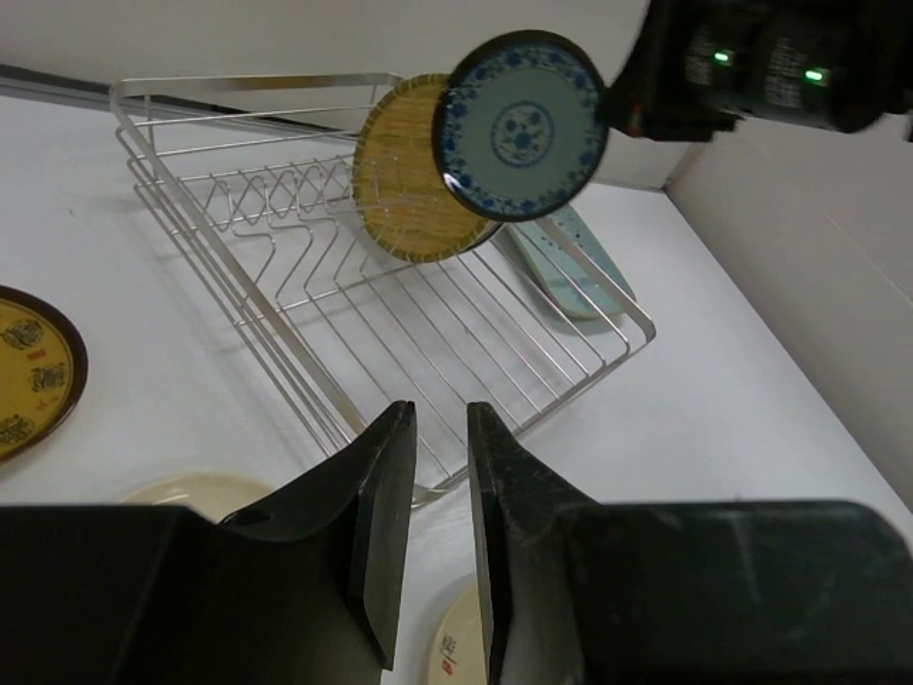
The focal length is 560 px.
Where in the image can you see a tan plate?
407,171
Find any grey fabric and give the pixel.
Not in the image.
